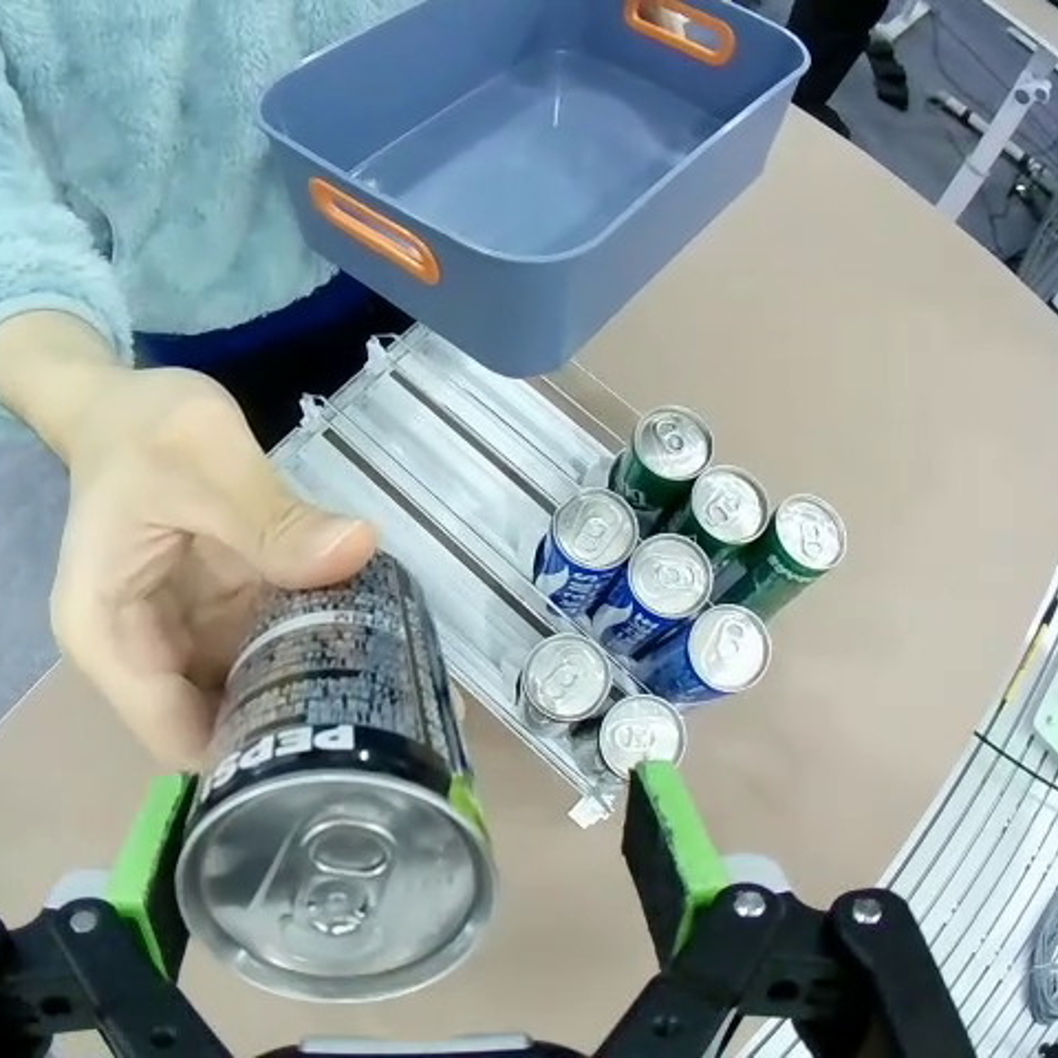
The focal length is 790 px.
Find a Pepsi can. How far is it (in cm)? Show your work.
Pixel: (662, 589)
Opposite edges: (625, 570), (678, 623)
Span in the image = √((678 − 625)² + (623 − 570)²) = 75 px
Actual span ≈ 4.4 cm
Distance = focal length × actual span ÷ span in the image = 790 × 4.4 ÷ 75 = 46.3 cm
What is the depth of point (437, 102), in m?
0.447
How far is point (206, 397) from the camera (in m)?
0.215
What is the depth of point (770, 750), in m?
0.548
